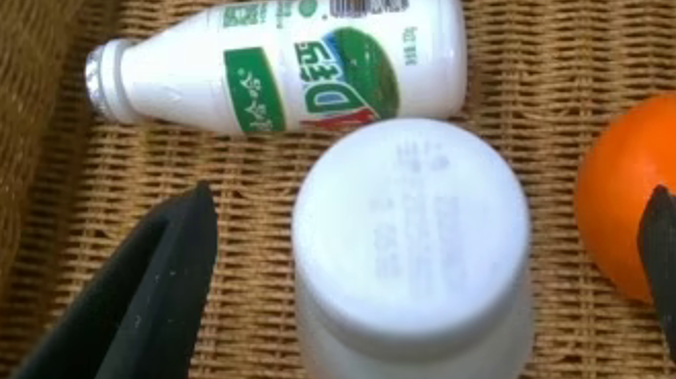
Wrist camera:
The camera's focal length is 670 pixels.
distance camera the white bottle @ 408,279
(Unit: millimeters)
approximately 102 mm
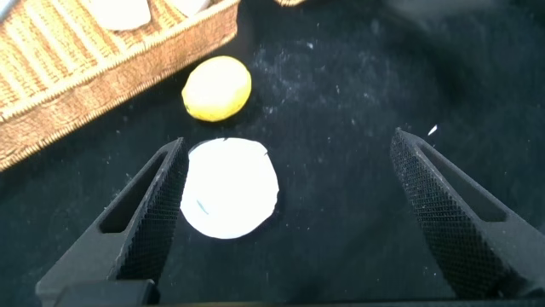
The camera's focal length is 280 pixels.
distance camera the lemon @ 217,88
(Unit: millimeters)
approximately 290 mm
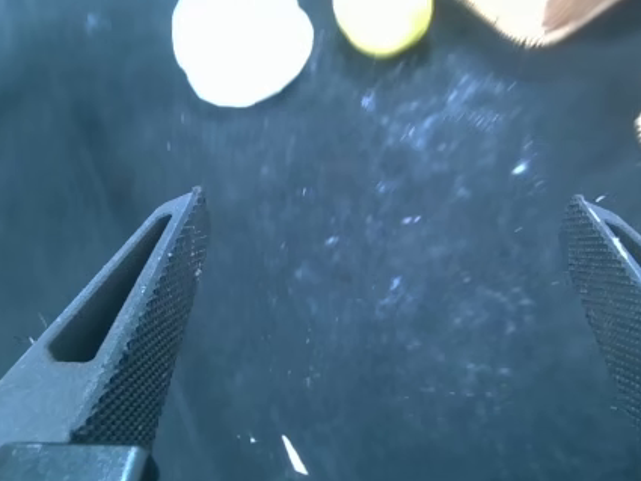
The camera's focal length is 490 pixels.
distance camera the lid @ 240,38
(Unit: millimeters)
approximately 396 mm
